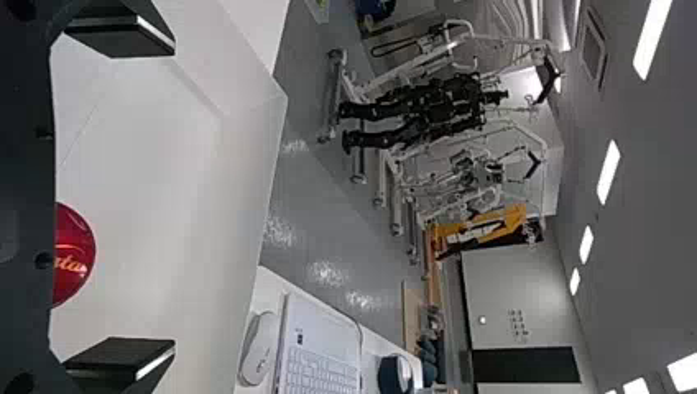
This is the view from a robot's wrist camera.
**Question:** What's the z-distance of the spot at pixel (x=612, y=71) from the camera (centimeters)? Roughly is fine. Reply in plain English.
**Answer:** That's 418cm.

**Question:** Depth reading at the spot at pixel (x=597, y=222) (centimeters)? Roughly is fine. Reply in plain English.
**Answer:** Approximately 546cm.

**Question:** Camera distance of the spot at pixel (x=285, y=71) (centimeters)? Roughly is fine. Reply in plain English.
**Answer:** That's 247cm.

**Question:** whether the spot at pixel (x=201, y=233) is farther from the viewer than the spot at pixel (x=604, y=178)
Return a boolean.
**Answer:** false

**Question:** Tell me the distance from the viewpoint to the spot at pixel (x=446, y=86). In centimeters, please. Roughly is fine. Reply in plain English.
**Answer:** The depth is 261cm.

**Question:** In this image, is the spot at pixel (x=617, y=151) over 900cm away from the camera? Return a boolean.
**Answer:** false

